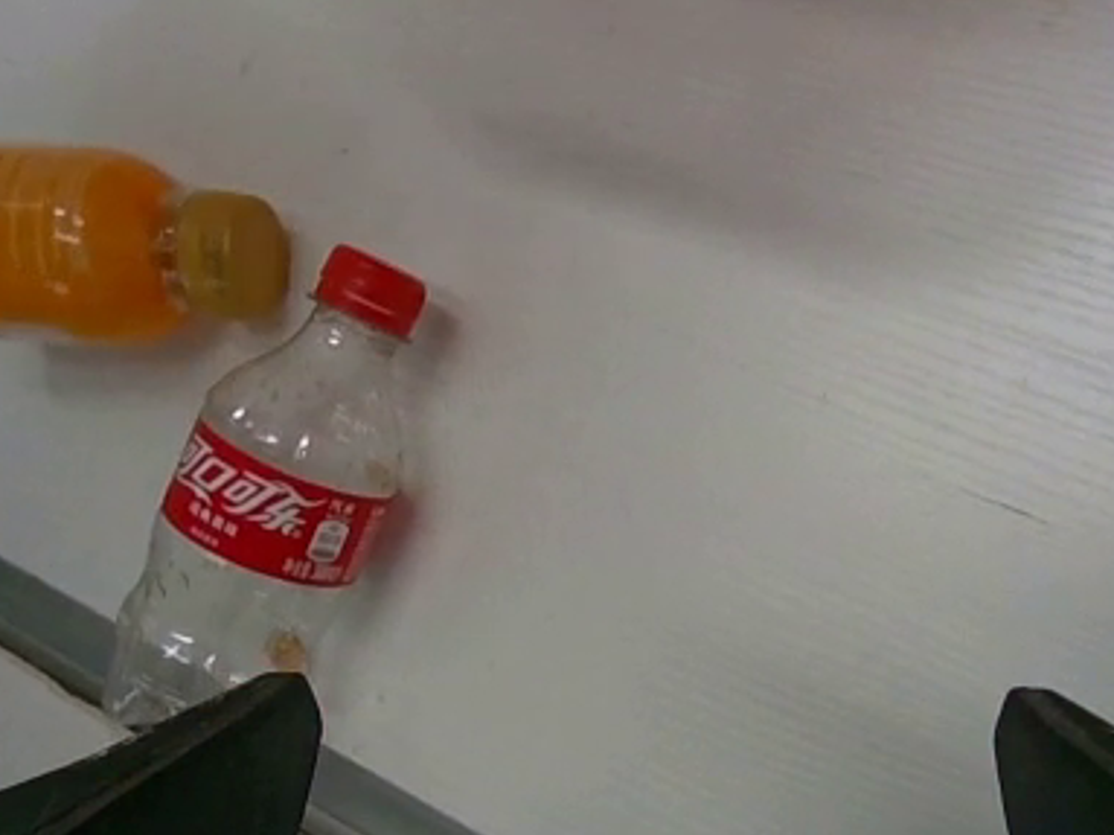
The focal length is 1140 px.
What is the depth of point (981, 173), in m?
0.306
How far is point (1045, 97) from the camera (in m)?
0.299
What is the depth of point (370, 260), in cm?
33.1
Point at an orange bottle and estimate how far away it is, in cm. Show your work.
Location: (47, 240)
Edges: (69, 338), (84, 149)
Apparent size = sqrt((84 - 69)^2 + (338 - 149)^2) = 190 px
Actual size ≈ 5.9 cm
Depth = focal length * actual size / apparent size = 1140 * 5.9 / 190 = 35.4 cm
